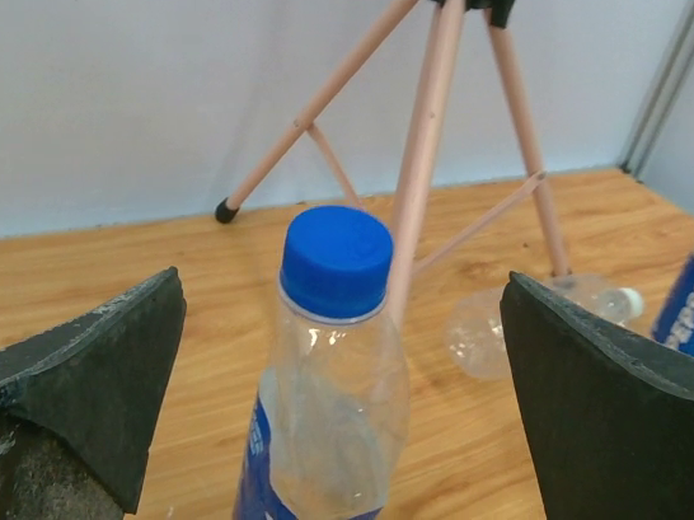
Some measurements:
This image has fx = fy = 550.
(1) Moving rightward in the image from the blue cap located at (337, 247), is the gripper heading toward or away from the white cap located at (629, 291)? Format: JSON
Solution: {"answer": "toward"}
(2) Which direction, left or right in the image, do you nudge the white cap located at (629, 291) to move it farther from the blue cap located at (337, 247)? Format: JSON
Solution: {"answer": "right"}
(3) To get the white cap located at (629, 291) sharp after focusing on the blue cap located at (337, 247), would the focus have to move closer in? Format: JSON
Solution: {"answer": "no"}
